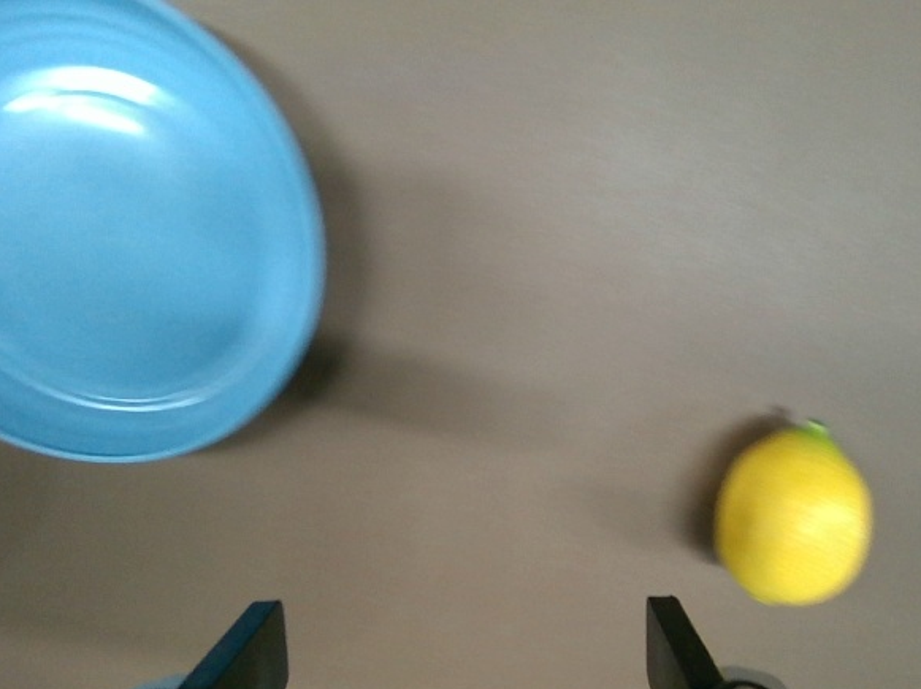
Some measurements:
Prompt: the lemon at column 794, row 518, width
Answer in meters. No need to be exact.
Response: 0.07

Prompt: i need the depth for the lemon at column 794, row 518
Answer in meters. No need to be exact.
Response: 0.27

